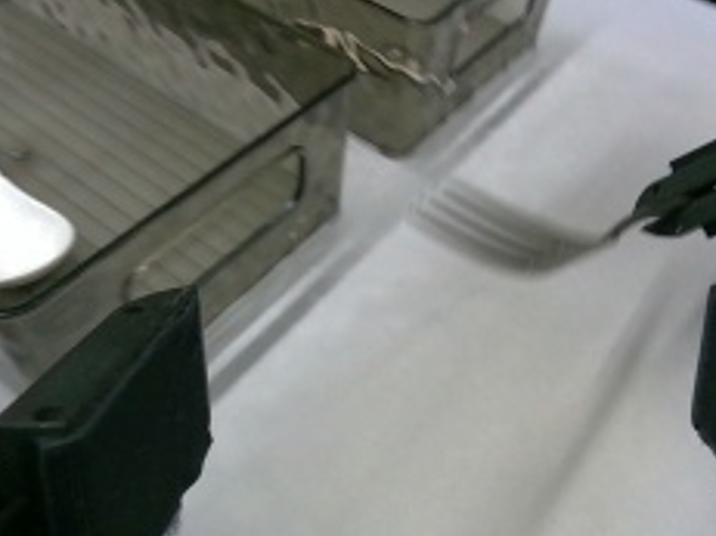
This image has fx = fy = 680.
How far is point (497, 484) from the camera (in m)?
0.239
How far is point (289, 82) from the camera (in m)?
0.280
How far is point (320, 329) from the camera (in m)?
0.270
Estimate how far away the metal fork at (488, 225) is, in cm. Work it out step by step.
Actual size ~ 9.0 cm
Opposite edges: (413, 213), (602, 245)
Apparent size = sqrt((602 - 413)**2 + (245 - 213)**2) = 192 px
Distance from the camera = focal length * actual size / apparent size = 680 * 9.0 / 192 = 31.9 cm
